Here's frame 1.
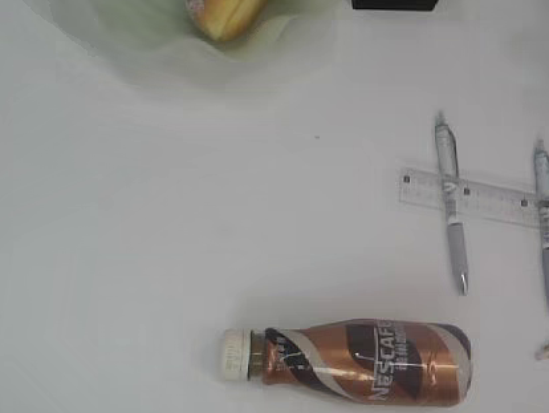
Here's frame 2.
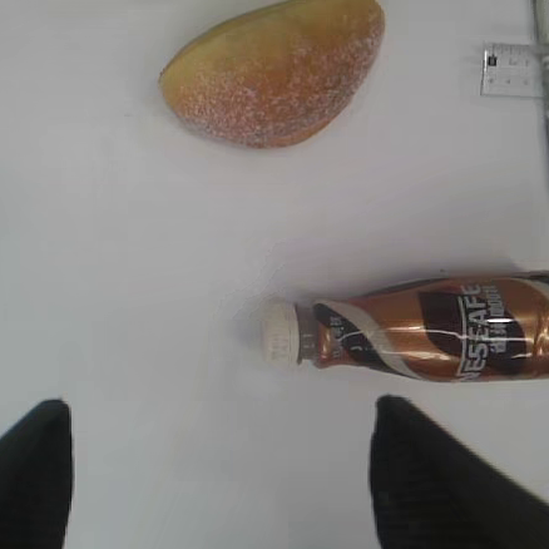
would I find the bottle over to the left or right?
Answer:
right
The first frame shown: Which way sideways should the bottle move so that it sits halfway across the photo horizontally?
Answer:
left
